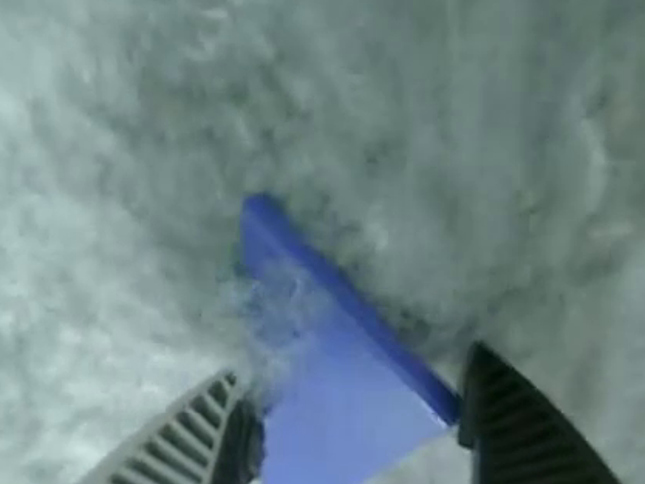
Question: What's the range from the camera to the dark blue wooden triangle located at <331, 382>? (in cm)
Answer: Approx. 11.0 cm.

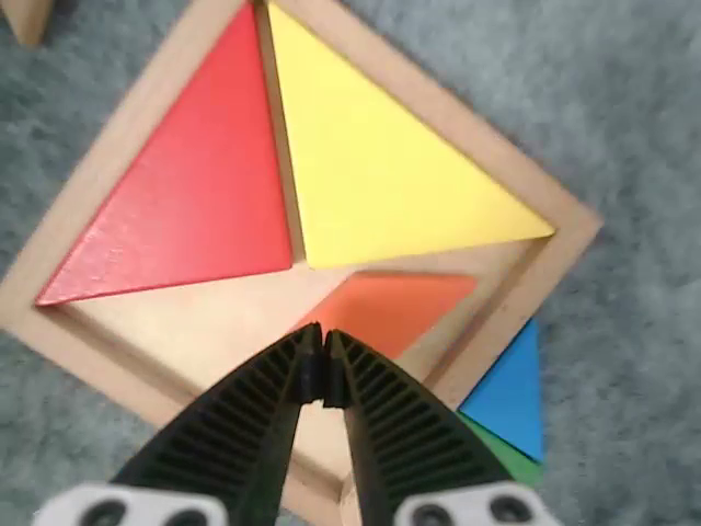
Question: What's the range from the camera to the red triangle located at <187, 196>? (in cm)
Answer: Approx. 13.0 cm.

